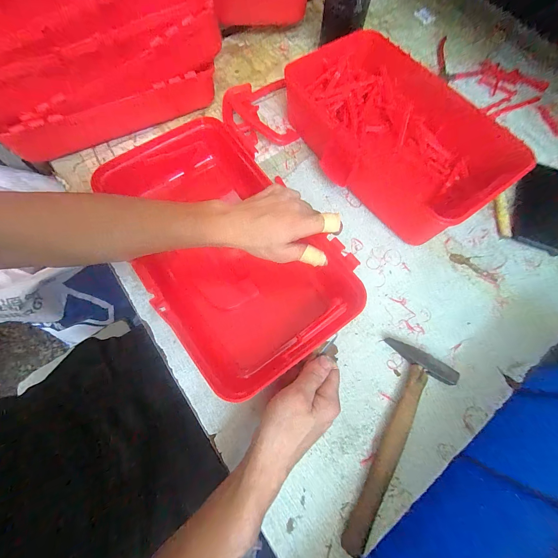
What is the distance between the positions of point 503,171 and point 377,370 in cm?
33.6

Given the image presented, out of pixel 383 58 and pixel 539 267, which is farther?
pixel 383 58

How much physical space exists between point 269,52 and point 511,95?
0.488 metres

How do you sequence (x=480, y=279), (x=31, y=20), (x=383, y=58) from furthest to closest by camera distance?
(x=383, y=58), (x=480, y=279), (x=31, y=20)

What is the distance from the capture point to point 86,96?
365 millimetres

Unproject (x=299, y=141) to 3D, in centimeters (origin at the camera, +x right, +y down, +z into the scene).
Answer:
(3.5, -24.7, 46.9)

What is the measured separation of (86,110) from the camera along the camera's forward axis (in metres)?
0.381

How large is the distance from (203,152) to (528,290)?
1.725 feet

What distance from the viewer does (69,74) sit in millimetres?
339

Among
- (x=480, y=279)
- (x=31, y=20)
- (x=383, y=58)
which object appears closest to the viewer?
(x=31, y=20)

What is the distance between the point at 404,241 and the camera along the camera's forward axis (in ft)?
1.339

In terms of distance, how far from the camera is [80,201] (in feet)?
0.859

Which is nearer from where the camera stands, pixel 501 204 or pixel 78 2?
pixel 78 2

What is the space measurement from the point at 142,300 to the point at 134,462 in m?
0.215

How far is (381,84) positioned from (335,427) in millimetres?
543

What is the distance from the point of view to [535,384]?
0.384 m

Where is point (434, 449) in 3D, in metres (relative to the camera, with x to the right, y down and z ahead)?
(0.182, 0.199, 0.320)

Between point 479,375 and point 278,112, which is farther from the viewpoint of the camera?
point 278,112

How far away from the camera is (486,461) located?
1.082ft

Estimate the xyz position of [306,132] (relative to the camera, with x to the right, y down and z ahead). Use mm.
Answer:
(49, -267, 477)

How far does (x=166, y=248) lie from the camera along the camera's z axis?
30.0 cm

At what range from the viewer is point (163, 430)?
0.395 metres

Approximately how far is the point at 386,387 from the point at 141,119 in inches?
22.21
